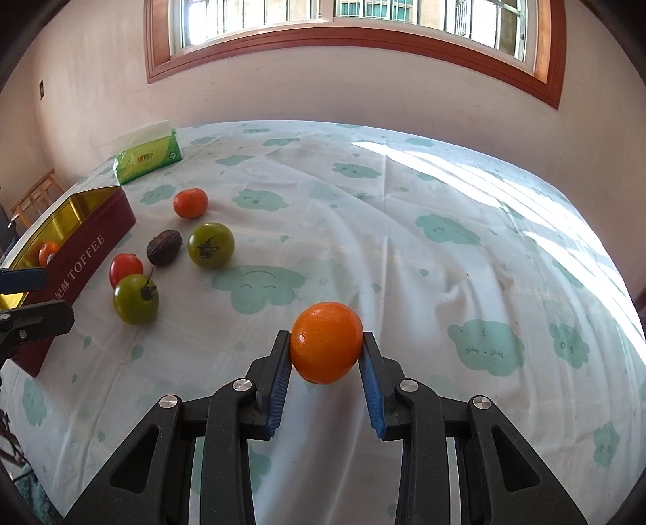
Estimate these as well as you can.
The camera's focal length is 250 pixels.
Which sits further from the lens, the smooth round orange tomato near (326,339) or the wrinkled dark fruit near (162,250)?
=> the wrinkled dark fruit
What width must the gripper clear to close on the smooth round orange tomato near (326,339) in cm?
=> 3.2 cm
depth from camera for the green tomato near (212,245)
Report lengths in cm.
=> 16.5 cm
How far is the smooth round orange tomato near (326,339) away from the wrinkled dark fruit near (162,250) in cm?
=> 15.9 cm
